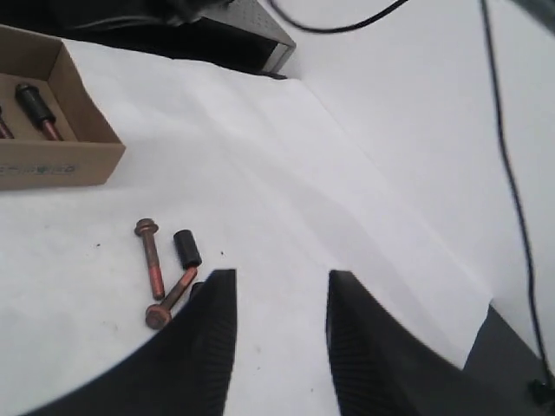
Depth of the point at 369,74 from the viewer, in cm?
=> 82.0
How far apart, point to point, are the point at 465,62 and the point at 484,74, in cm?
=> 3.7
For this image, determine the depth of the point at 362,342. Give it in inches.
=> 3.2
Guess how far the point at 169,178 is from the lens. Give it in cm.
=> 46.0
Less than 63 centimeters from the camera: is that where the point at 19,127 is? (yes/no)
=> Yes
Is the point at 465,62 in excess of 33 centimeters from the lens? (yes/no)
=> Yes
